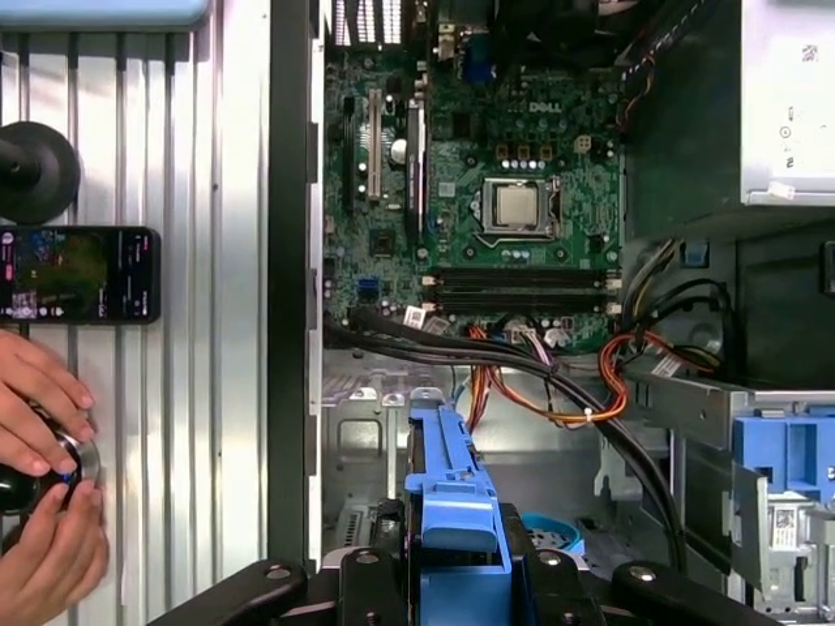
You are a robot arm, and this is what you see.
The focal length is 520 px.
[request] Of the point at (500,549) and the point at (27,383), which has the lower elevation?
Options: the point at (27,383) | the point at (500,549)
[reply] the point at (27,383)
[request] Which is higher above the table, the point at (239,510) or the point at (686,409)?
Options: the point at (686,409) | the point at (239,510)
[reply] the point at (686,409)
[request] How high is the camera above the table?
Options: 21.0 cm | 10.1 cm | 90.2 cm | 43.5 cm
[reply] 43.5 cm
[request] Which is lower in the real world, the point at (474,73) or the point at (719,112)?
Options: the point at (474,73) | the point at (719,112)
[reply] the point at (474,73)
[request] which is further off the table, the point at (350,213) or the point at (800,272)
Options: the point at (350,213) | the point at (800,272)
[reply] the point at (800,272)
